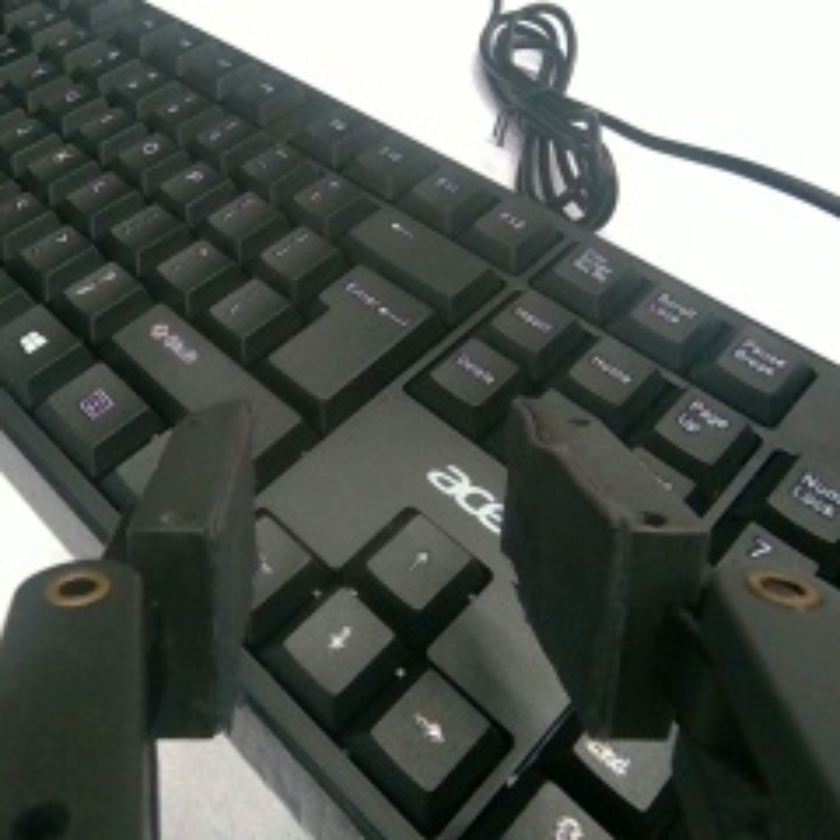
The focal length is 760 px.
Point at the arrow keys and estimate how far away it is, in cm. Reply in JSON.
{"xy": [369, 621], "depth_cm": 12.2}
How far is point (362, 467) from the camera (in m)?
0.143
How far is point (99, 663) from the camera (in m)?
0.060
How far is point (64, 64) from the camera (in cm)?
23.0
